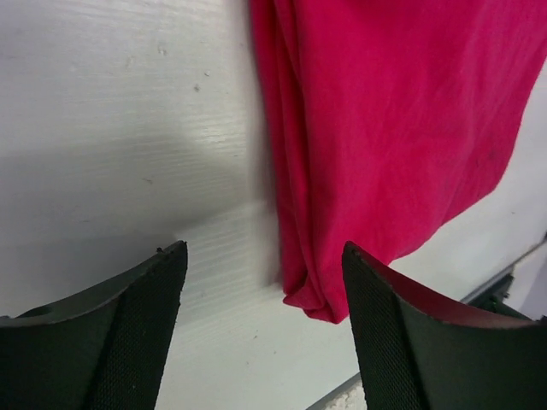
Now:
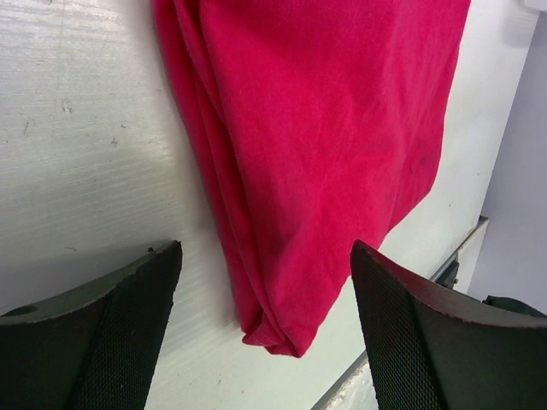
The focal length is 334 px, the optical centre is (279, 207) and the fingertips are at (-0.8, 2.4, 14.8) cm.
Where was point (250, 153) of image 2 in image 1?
[320, 112]
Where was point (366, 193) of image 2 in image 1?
[426, 177]
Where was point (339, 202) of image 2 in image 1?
[397, 181]
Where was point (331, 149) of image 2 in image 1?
[397, 123]
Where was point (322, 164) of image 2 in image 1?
[386, 138]
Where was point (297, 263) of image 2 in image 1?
[348, 232]
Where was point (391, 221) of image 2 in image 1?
[448, 213]
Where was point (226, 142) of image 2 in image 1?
[298, 100]
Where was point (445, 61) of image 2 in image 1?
[536, 48]
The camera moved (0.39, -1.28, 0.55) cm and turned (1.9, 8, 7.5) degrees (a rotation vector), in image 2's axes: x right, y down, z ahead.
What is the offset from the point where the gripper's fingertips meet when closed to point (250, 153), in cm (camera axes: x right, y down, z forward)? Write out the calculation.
Same point in image 1: (320, 112)
Lens distortion: small
Corrected for the turn = (320, 112) rotated by (-1.9, -8, -7.5) degrees = (261, 123)
Shift in y = 123 − 153 = -30 px
Pixels from centre = 123 − 207 = -84 px
Depth = (focal length × move down − pixels from centre × move ahead) ÷ shift = (334 × (-1.28) − (-84) × 0.55) ÷ (-30) = (-427.52 − (-46.2)) ÷ (-30) = -381.32 ÷ (-30) = 12.7 cm
Right of the camera = (x − centre x) × depth ÷ focal length = (250 − 279) × 12.7 ÷ 334 = -1.1 cm
Down from the camera = (y − centre y) × depth ÷ focal length = (153 − 207) × 12.7 ÷ 334 = -2.1 cm
Offset = (right, down, depth) − fingertips = (-1.1, -2.1, 12.7) − (-0.8, 2.4, 14.8) = (-0.3, -4.5, -2.1) cm
Would closing now pinch that exact spot? no
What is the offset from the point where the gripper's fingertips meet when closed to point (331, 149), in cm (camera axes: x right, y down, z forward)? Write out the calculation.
Same point in image 1: (397, 123)
Lens distortion: small
Corrected for the turn = (397, 123) rotated by (-1.9, -8, -7.5) degrees = (336, 126)
Shift in y = 126 − 149 = -23 px
Pixels from centre = 126 − 207 = -81 px
Depth = (focal length × move down − pixels from centre × move ahead) ÷ shift = (334 × (-1.28) − (-81) × 0.55) ÷ (-23) = (-427.52 − (-44.55)) ÷ (-23) = -382.97 ÷ (-23) = 16.7 cm
Right of the camera = (x − centre x) × depth ÷ focal length = (331 − 279) × 16.7 ÷ 334 = 2.6 cm
Down from the camera = (y − centre y) × depth ÷ focal length = (149 − 207) × 16.7 ÷ 334 = -2.9 cm
Offset = (right, down, depth) − fingertips = (2.6, -2.9, 16.7) − (-0.8, 2.4, 14.8) = (3.4, -5.3, 1.9) cm
Would closing now pinch that exact spot? no
